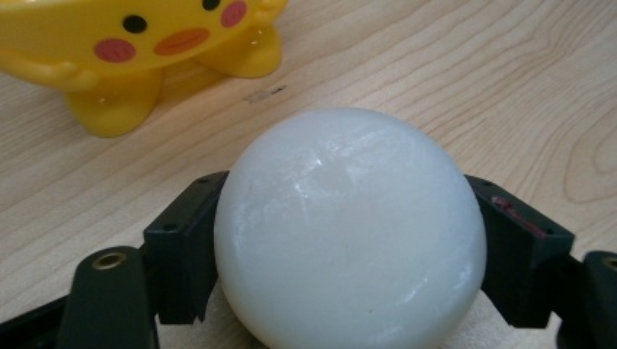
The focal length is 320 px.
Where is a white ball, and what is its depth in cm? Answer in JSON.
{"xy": [349, 245], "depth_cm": 6.7}
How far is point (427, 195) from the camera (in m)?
0.07
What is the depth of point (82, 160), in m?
0.12
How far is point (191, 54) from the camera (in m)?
0.10
